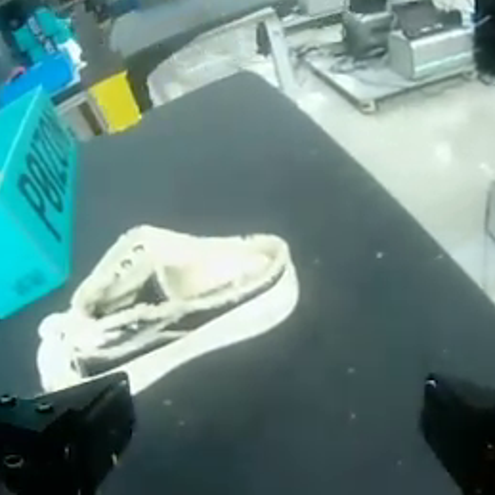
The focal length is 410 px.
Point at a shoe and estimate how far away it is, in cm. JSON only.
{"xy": [169, 314], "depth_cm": 27.7}
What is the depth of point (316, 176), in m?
0.48
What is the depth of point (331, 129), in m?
1.87
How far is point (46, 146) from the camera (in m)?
0.55
